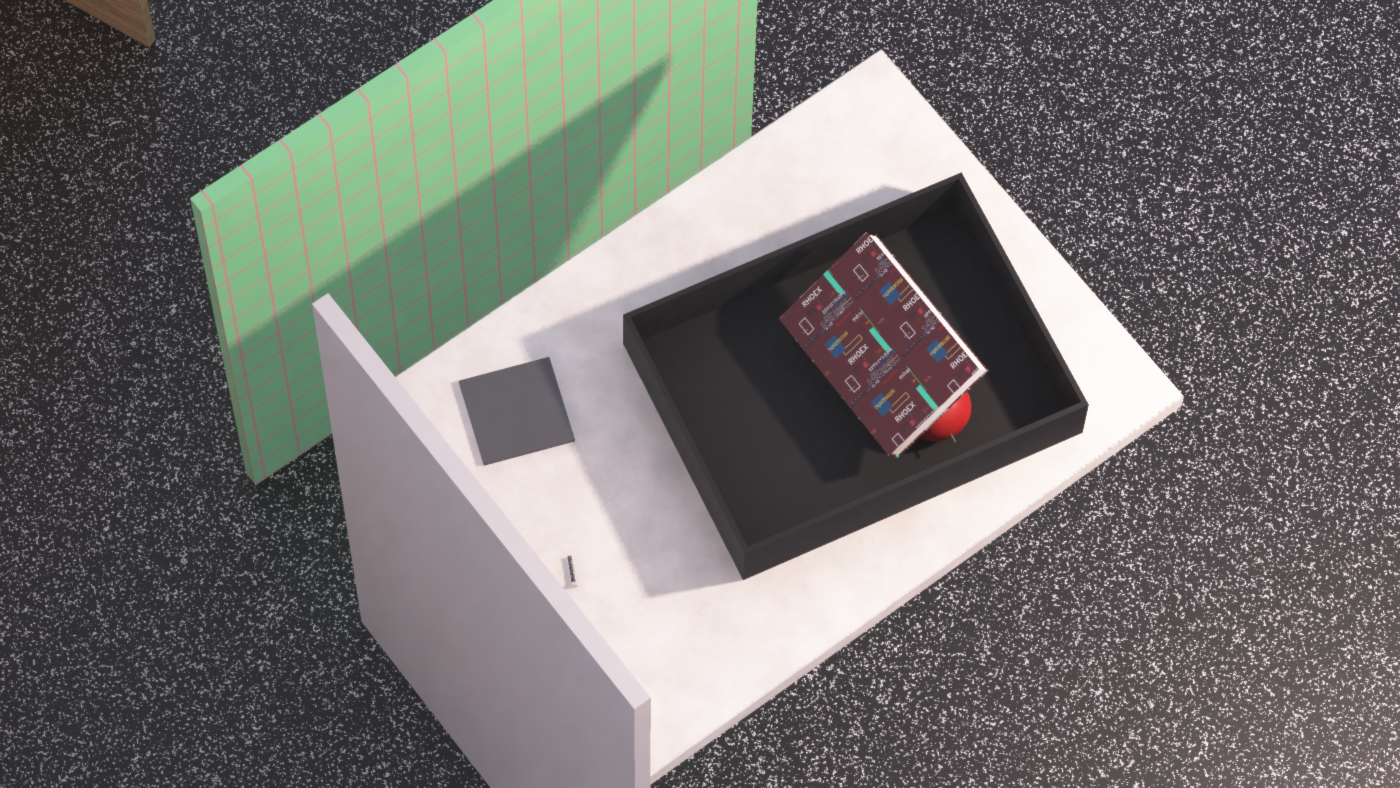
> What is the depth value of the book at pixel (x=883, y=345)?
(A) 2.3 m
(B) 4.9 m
B
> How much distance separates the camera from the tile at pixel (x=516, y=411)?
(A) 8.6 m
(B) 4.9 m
B
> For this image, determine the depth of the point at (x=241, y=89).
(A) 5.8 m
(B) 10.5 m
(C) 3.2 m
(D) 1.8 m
A
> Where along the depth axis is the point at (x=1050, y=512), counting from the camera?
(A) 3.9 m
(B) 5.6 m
B
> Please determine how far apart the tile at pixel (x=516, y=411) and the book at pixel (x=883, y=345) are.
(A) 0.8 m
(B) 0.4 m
B
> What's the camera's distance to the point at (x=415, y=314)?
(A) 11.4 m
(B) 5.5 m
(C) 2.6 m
B
